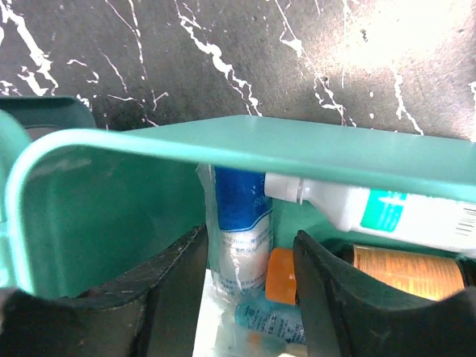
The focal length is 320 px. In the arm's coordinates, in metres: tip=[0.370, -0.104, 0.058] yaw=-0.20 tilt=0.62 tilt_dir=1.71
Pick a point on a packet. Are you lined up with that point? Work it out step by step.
Packet: at (238, 218)
Where the gripper would land, going straight down: (251, 231)
Offset right in the picture ≈ -0.006 m
Offset up in the picture ≈ 0.007 m
Picture right, in the arm's axes = (cos(yaw), sin(yaw)) = (cos(-0.20), sin(-0.20)) = (0.980, -0.199)
Picture up, in the arm's axes = (-sin(yaw), cos(yaw)) = (0.199, 0.980)
Move = offset right × picture right + offset up × picture up = -0.006 × (0.980, -0.199) + 0.007 × (0.199, 0.980) = (-0.004, 0.008) m
Goal = tip + move = (0.370, -0.104) + (-0.004, 0.008) = (0.366, -0.096) m
Distance to move = √((-0.004)² + 0.008²) = 0.009 m
Lined up (within 0.02 m)? 0.009 < 0.02, so yes
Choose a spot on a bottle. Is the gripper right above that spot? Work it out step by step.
Bottle: at (388, 214)
Where the gripper would land, going straight down: (251, 231)
Offset right in the picture ≈ 0.060 m
Offset up in the picture ≈ 0.017 m
Picture right, in the arm's axes = (cos(yaw), sin(yaw)) = (cos(-0.20), sin(-0.20)) = (0.980, -0.199)
Picture up, in the arm's axes = (-sin(yaw), cos(yaw)) = (0.199, 0.980)
Move = offset right × picture right + offset up × picture up = 0.060 × (0.980, -0.199) + 0.017 × (0.199, 0.980) = (0.062, 0.005) m
Goal = tip + move = (0.370, -0.104) + (0.062, 0.005) = (0.432, -0.099) m
Distance to move = √(0.062² + 0.005²) = 0.062 m
Lined up (within 0.02 m)? 0.062 ≥ 0.02, so no
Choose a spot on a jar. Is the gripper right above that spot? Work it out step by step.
Jar: at (408, 270)
Where the gripper would land, going straight down: (251, 231)
Offset right in the picture ≈ 0.073 m
Offset up in the picture ≈ -0.013 m
Picture right, in the arm's axes = (cos(yaw), sin(yaw)) = (cos(-0.20), sin(-0.20)) = (0.980, -0.199)
Picture up, in the arm's axes = (-sin(yaw), cos(yaw)) = (0.199, 0.980)
Move = offset right × picture right + offset up × picture up = 0.073 × (0.980, -0.199) + (-0.013) × (0.199, 0.980) = (0.069, -0.027) m
Goal = tip + move = (0.370, -0.104) + (0.069, -0.027) = (0.439, -0.131) m
Distance to move = √(0.069² + (-0.027)²) = 0.074 m
Lined up (within 0.02 m)? 0.074 ≥ 0.02, so no
